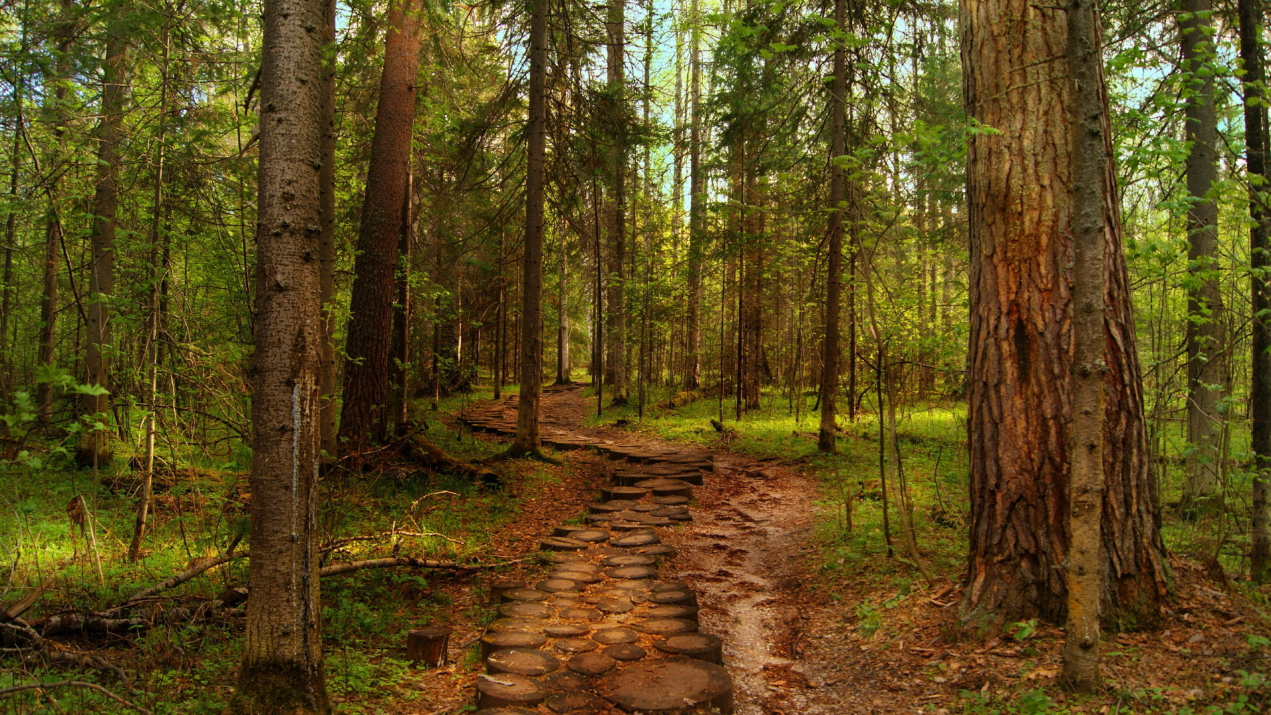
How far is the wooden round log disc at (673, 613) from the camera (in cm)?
433.6
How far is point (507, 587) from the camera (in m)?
4.809
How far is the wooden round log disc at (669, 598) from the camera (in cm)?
456.6
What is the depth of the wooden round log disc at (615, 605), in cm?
444.5
